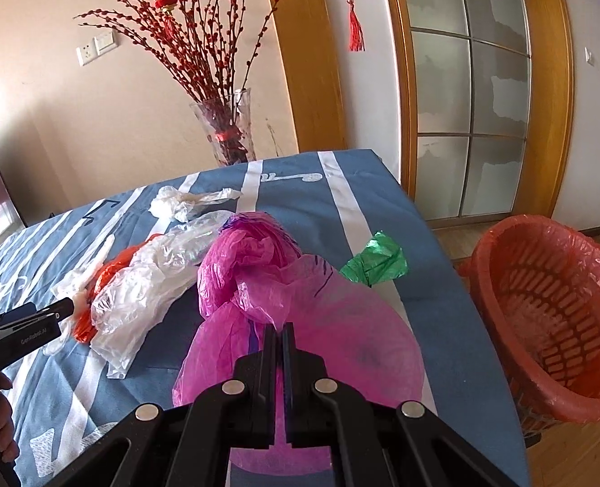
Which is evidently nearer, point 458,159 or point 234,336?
point 234,336

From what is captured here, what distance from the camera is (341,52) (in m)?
0.706

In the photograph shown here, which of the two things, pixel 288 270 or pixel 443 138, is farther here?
pixel 443 138

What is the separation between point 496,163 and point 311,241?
4.968 ft

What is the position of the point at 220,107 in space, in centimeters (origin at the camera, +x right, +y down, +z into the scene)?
(-15.5, -27.7, 50.0)

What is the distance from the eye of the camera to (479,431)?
0.118 metres

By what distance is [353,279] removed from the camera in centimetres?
20.2

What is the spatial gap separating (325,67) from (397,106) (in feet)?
0.889

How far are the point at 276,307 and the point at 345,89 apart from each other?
0.857 m

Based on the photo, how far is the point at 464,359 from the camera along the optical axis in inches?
6.41

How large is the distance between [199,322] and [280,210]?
0.182m

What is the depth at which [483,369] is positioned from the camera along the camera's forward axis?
0.152 meters

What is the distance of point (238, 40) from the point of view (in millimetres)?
657

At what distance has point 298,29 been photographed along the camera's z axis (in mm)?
641

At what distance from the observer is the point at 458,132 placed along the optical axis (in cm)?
114.4

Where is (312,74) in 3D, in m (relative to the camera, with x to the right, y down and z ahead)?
(0.048, -0.513, 0.731)

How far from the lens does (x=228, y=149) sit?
0.565m

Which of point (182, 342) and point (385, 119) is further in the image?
point (385, 119)

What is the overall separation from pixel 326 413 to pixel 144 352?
198 mm

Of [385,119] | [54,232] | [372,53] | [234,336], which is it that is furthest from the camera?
[385,119]

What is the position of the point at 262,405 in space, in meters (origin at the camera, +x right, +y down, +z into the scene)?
(-0.010, 0.045, 0.068)

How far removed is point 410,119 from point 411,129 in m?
0.038

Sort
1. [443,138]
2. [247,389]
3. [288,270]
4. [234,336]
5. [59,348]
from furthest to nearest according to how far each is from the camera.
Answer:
1. [443,138]
2. [59,348]
3. [288,270]
4. [234,336]
5. [247,389]
